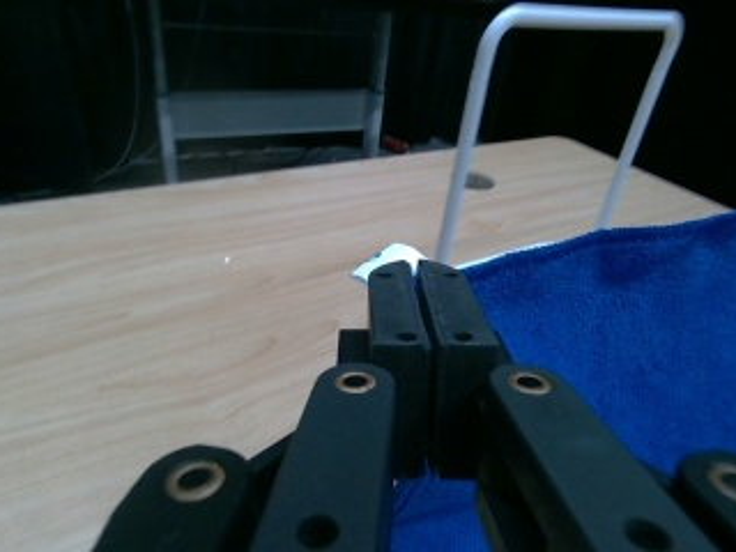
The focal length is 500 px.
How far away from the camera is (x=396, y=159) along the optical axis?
0.58 meters

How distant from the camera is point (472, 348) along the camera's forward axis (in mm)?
78

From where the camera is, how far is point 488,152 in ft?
2.08

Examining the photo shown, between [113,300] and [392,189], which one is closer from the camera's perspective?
[113,300]

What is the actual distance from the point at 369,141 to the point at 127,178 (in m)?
0.90

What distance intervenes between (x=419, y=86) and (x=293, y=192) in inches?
81.12

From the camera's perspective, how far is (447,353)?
7.8 cm

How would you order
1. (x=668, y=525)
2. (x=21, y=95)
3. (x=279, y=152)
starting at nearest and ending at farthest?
(x=668, y=525) < (x=21, y=95) < (x=279, y=152)

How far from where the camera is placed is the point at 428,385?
0.266 ft

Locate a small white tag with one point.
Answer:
[389, 256]

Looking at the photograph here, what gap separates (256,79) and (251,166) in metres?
0.34

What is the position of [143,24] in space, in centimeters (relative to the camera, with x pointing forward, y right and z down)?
(154.6, -70.1, -78.8)

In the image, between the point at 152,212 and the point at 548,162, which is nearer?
the point at 152,212

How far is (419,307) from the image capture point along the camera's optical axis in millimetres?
96

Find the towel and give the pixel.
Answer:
(681,334)

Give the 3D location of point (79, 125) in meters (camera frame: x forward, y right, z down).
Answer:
(1.335, -0.780, -0.407)

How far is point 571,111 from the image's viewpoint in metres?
1.51

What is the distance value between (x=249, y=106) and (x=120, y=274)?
4.699 feet

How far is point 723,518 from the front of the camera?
0.164 feet
